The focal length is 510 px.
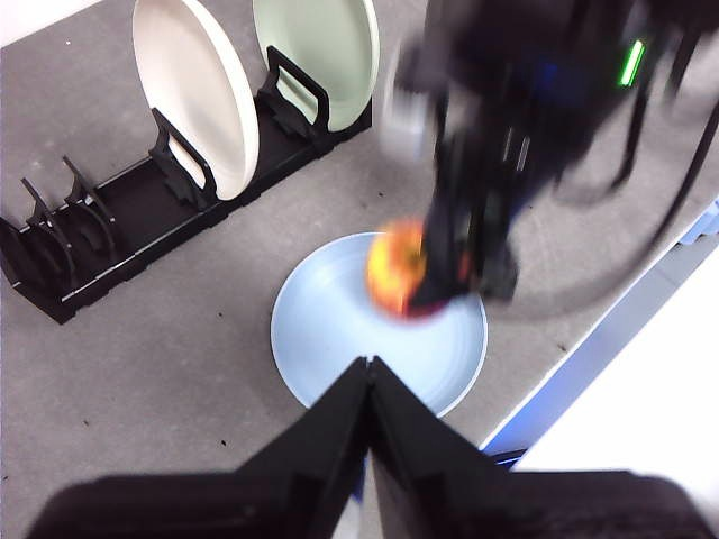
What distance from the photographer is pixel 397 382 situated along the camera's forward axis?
4.43 inches

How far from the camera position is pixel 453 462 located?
8.0cm

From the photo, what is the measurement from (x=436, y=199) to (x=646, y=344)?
29.9 cm

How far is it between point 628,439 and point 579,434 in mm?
42

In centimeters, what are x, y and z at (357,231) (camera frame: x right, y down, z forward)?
(-1.1, -4.1, 54.7)

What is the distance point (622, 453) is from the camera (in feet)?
1.449

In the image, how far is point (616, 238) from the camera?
543mm

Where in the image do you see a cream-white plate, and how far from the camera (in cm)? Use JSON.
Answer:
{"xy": [190, 96], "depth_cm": 53.6}

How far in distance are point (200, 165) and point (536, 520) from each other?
50.3 cm

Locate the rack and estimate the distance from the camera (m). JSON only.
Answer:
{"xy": [114, 224], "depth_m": 0.525}

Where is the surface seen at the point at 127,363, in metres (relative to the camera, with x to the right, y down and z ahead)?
(-0.223, 0.087, 0.477)

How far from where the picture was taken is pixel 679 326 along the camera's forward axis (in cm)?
50.0

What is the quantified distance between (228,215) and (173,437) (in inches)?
9.22

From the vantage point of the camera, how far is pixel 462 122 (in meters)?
0.294

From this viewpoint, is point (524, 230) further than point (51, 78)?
No

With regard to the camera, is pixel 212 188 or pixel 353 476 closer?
pixel 353 476

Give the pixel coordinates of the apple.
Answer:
[402, 270]

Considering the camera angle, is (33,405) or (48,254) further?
(48,254)

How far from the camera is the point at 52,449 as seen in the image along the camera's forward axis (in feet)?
1.440

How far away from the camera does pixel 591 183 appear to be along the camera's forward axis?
0.578 m
